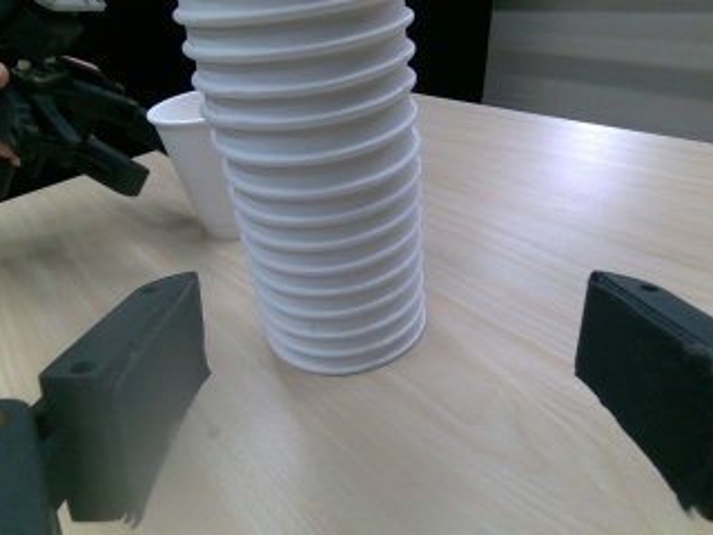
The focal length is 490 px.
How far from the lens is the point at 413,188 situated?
204 millimetres

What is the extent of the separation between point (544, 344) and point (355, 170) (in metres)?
0.131

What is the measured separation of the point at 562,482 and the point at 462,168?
0.968 feet

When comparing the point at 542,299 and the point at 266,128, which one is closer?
the point at 266,128

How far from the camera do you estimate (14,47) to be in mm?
296

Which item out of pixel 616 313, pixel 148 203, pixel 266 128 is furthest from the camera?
pixel 148 203

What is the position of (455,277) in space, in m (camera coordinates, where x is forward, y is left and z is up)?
(0.290, -0.059, -0.006)

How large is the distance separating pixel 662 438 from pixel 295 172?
0.453ft

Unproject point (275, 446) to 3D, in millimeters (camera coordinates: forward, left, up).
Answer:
(203, 34, -75)

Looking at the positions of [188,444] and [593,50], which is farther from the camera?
[593,50]

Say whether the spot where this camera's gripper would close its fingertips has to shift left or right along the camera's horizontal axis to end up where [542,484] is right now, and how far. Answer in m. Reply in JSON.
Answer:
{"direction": "right", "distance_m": 0.061}

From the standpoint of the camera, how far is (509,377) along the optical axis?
0.727ft

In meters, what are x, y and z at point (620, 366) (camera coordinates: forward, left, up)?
(0.087, -0.047, -0.018)

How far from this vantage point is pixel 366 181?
0.183 meters

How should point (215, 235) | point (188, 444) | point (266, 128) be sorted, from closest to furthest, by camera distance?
point (266, 128), point (188, 444), point (215, 235)

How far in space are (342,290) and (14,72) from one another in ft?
0.864

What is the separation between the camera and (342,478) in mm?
187

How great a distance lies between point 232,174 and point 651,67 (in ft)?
5.120

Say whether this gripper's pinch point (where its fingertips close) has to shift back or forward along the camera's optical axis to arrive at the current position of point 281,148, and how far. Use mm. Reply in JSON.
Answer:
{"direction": "forward", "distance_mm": 60}

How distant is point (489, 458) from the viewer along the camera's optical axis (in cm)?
18.8

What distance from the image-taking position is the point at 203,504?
0.184 m

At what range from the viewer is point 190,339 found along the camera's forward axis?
0.288 feet

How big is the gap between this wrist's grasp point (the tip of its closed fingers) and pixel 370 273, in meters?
0.094

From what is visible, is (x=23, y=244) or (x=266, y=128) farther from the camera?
(x=23, y=244)

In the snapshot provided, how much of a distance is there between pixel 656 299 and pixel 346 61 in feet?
0.393

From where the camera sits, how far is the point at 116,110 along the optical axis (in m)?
0.361

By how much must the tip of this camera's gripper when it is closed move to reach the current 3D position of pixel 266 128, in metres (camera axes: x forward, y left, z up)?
(0.055, 0.038, 0.055)
